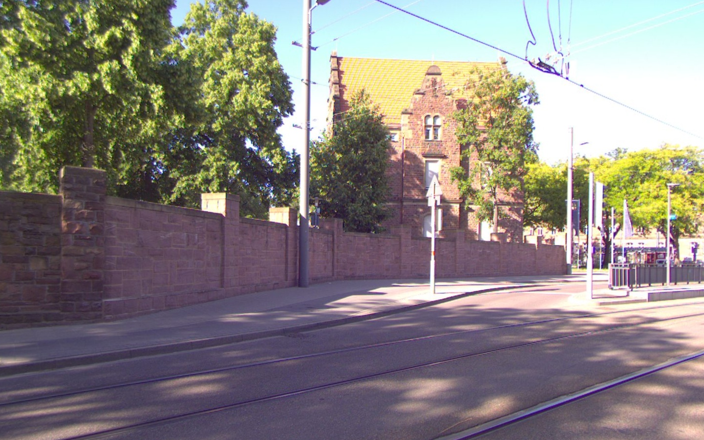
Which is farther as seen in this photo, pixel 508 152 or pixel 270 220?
pixel 508 152

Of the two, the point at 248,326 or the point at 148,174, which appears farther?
the point at 148,174

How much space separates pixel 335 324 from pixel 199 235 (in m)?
4.34

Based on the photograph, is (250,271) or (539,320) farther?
(250,271)

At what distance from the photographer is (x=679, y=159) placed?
53796 mm

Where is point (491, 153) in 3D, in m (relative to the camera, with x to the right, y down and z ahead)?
(11.29, -5.14, 41.09)

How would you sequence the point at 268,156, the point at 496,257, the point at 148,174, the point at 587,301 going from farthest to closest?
1. the point at 148,174
2. the point at 268,156
3. the point at 496,257
4. the point at 587,301

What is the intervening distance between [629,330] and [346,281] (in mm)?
10703

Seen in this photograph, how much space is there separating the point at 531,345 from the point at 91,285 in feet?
25.8

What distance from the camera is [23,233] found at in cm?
797

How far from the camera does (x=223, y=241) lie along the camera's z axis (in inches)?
498

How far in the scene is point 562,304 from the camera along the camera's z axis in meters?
14.5

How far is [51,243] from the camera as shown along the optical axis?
27.1 ft

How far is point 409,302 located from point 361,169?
16.6m

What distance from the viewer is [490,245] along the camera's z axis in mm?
30994

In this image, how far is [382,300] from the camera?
1318 centimetres

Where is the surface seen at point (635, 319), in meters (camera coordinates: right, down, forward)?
(6.64, 2.27, 11.94)

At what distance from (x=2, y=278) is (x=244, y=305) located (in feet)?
15.8

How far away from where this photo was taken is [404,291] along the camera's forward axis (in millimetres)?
16031

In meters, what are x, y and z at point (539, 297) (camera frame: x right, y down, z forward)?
(6.12, 2.45, 16.39)

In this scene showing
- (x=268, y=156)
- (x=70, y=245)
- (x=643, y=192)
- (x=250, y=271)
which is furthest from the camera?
(x=643, y=192)

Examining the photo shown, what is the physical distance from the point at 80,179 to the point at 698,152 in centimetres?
5887

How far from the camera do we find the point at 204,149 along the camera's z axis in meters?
31.3
